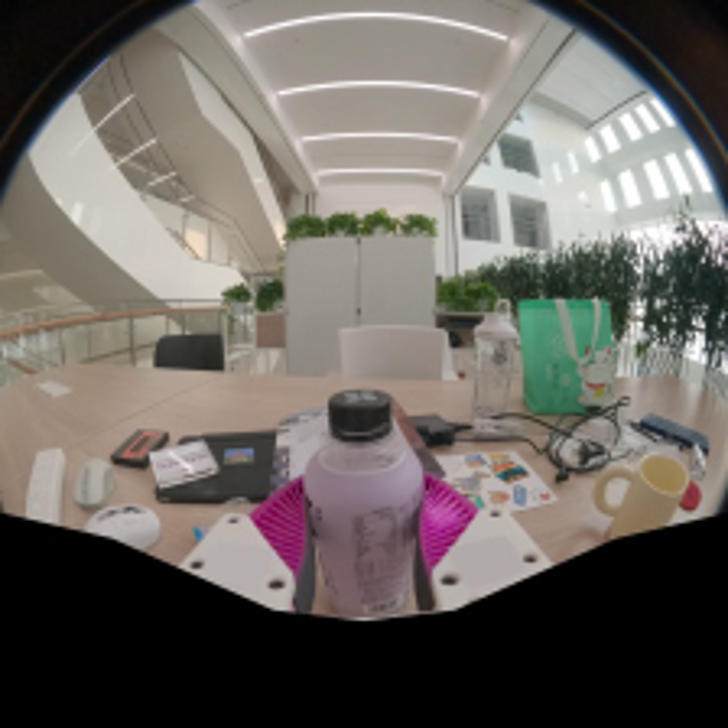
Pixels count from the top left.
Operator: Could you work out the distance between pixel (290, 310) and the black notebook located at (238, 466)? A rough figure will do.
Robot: 2.7 meters
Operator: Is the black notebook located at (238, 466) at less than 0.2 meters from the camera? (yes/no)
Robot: no
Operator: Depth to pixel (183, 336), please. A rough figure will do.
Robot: 1.3 meters
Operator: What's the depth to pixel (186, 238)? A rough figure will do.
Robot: 3.8 meters
